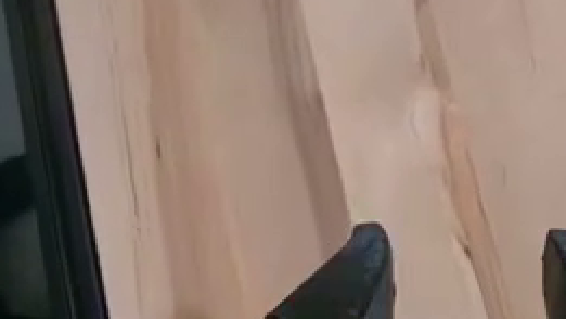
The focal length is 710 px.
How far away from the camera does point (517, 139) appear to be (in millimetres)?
218

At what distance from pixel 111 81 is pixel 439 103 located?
0.407 ft

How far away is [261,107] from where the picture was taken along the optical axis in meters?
0.252

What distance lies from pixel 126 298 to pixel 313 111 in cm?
9.5

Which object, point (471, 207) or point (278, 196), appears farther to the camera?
point (278, 196)

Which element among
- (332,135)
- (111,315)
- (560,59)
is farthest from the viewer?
(111,315)

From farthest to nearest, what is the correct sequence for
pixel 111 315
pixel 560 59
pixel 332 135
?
pixel 111 315
pixel 332 135
pixel 560 59

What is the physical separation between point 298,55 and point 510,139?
3.14 inches

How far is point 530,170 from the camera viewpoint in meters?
0.215

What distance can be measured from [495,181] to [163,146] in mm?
120

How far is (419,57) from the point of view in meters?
0.232

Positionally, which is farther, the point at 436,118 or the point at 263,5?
the point at 263,5

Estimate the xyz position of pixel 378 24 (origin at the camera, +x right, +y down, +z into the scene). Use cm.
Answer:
(3.3, -4.6, 23.9)

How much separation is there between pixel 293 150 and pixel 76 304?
0.323ft

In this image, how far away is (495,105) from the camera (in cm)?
22.1

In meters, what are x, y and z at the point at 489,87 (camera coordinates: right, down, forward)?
(0.068, -0.023, 0.222)

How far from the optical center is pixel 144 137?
269 millimetres

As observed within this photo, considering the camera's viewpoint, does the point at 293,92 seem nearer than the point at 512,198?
No

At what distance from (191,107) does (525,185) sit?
0.122 metres

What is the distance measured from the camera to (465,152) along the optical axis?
0.224 m

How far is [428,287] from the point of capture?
0.225 meters

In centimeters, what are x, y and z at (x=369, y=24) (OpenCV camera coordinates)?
(3.0, -4.6, 24.0)

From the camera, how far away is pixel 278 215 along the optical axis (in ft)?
0.808
